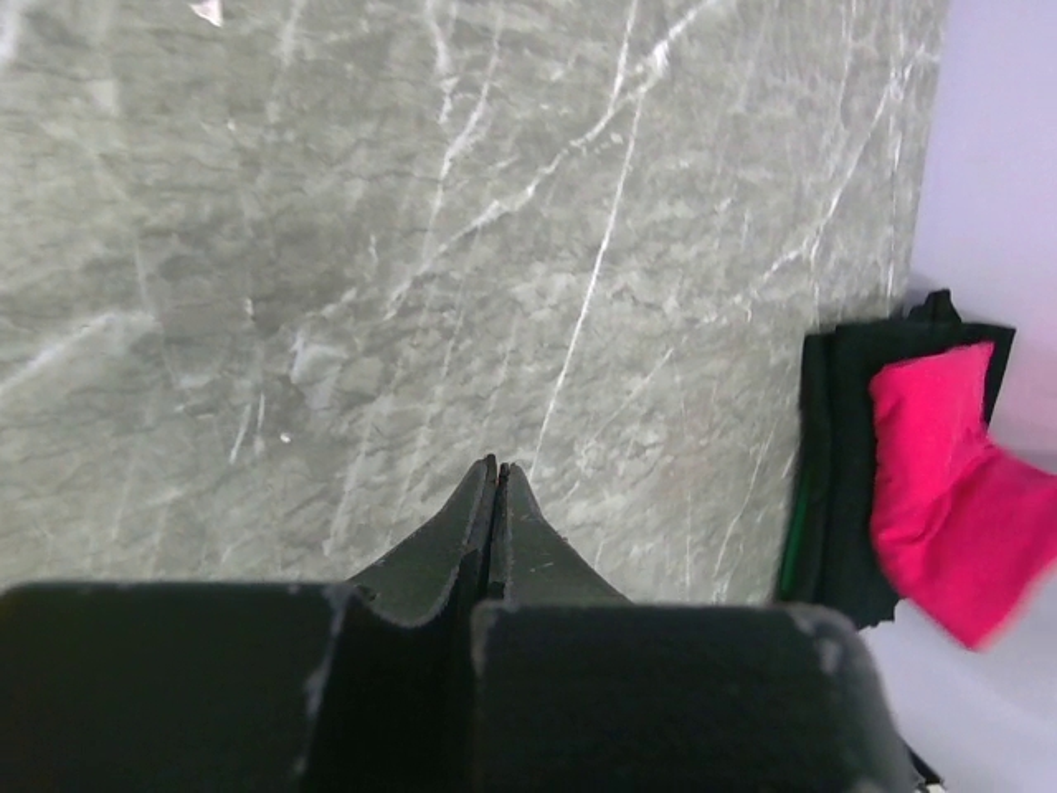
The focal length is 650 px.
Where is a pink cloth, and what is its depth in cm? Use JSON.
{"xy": [963, 524], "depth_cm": 45.8}
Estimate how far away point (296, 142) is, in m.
0.249
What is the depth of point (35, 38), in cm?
19.7
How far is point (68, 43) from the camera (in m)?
0.201
